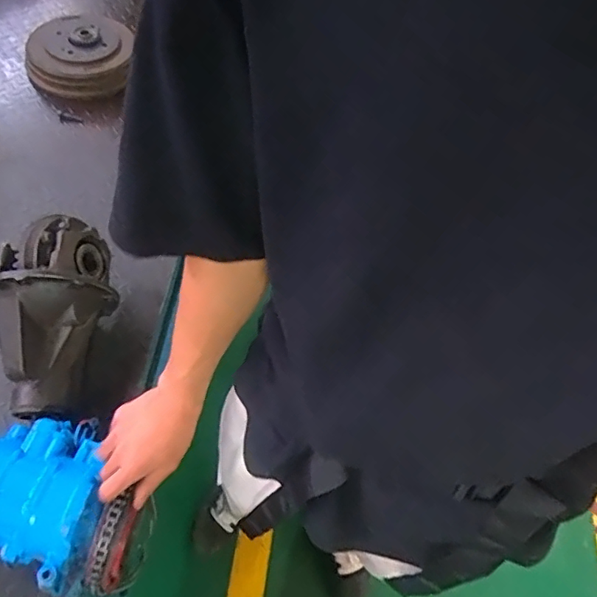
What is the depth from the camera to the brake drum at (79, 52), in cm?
121.7
